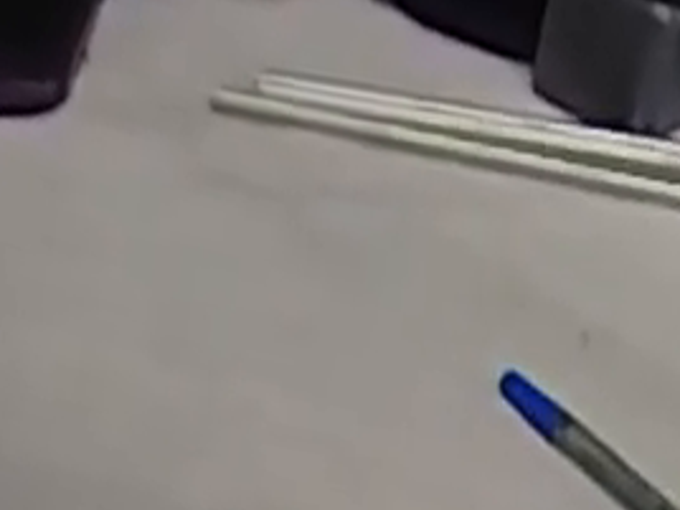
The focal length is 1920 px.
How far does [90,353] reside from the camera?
55.4 centimetres

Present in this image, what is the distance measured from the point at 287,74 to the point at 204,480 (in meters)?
0.27

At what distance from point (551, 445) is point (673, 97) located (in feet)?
0.86

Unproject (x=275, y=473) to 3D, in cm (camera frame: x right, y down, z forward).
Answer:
(-1.7, 5.8, 50.8)

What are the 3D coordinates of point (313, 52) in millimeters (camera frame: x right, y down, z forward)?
(-11, -78, 750)

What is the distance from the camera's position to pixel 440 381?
55.4 cm

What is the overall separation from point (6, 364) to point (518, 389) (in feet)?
0.47

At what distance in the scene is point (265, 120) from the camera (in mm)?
698

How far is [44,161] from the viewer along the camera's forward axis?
2.138 ft

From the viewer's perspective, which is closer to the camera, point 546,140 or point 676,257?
point 676,257

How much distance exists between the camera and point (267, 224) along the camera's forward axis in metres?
0.62

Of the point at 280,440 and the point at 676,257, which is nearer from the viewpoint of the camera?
the point at 280,440

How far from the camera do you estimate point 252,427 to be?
0.53 meters

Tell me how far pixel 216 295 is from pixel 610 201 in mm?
161

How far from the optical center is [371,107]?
0.72 m

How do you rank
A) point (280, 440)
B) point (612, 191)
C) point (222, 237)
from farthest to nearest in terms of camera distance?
point (612, 191) > point (222, 237) > point (280, 440)

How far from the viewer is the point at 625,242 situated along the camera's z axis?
64.7cm

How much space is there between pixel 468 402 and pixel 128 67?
213 millimetres

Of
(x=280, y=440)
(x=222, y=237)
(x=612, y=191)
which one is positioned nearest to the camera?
(x=280, y=440)

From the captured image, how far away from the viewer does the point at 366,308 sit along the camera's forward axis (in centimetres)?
58.1

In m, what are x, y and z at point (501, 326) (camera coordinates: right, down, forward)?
(0.047, 0.021, 0.580)

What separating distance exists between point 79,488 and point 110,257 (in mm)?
125
